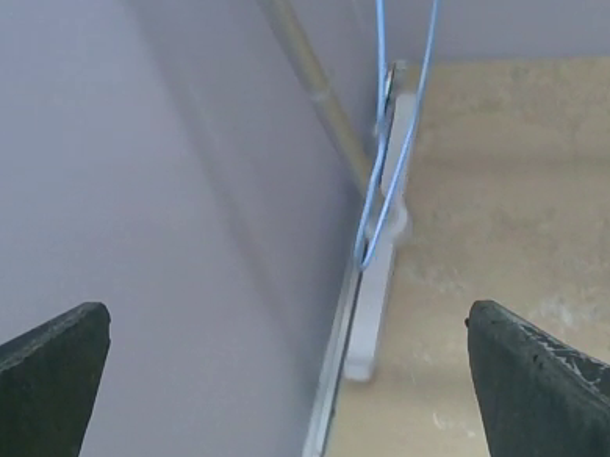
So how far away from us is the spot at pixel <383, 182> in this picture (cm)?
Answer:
75.2 cm
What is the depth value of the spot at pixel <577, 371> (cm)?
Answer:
9.5 cm
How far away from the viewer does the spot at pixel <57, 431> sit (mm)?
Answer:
120 mm
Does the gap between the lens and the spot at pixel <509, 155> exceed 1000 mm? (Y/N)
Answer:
N
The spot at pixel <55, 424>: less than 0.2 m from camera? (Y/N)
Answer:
Y
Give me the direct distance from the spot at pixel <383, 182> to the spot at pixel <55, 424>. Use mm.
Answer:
656 mm
